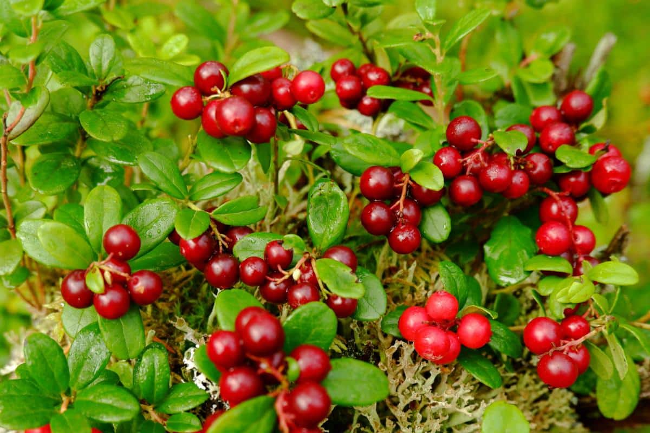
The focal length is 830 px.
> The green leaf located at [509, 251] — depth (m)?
That's 0.206 m.
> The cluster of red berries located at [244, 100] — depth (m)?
About 0.171 m from the camera.
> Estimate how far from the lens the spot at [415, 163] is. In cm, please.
Around 18.4 cm.
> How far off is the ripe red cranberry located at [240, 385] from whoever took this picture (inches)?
The camera is 5.9 in from the ripe red cranberry located at [240, 385].
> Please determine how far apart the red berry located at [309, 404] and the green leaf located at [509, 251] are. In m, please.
Best guess: 0.081 m.
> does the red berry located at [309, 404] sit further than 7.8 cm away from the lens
Yes
